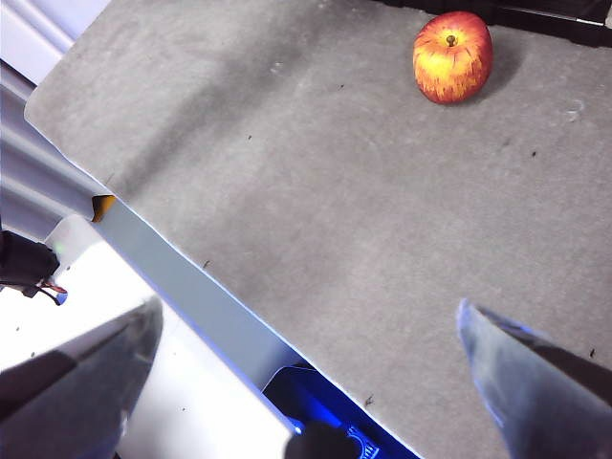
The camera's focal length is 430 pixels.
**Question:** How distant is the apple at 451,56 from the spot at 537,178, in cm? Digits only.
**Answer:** 12.4

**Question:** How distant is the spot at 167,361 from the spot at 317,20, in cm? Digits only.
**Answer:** 43.4

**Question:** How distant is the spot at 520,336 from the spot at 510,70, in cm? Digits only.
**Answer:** 37.3

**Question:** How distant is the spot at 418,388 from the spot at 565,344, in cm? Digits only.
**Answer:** 10.8

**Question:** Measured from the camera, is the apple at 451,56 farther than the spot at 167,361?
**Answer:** nope

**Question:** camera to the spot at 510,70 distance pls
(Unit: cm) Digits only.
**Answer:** 40.8

